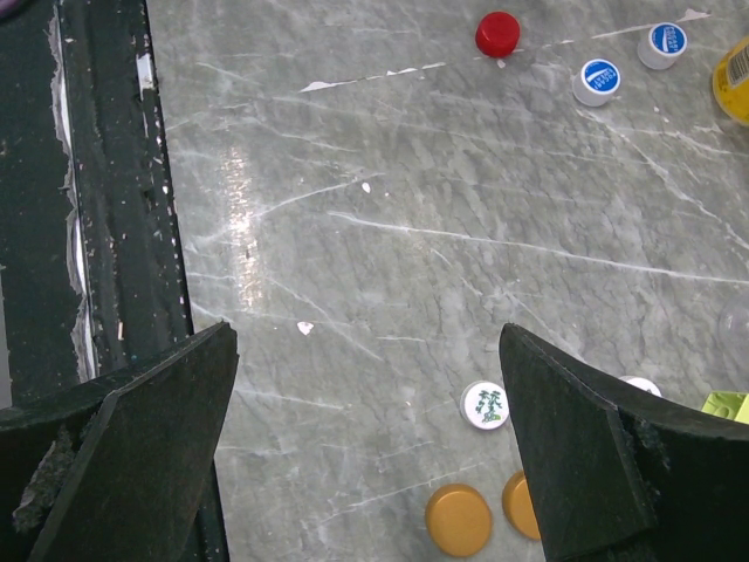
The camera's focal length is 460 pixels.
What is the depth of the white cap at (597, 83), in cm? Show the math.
True span ~ 2.9 cm
Endpoints: (581, 71), (612, 95)
Span in pixels = sqrt((612 - 581)**2 + (95 - 71)**2) = 39 px
Distance from the camera = focal length * true span / span in pixels = 460 * 2.9 / 39 = 34.2 cm
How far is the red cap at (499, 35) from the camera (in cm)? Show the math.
True span ~ 3.1 cm
Endpoints: (477, 28), (517, 41)
Span in pixels = sqrt((517 - 477)**2 + (41 - 28)**2) = 42 px
Distance from the camera = focal length * true span / span in pixels = 460 * 3.1 / 42 = 34.0 cm
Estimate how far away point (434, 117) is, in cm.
33.6
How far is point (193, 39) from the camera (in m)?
0.344
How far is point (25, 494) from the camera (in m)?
0.064
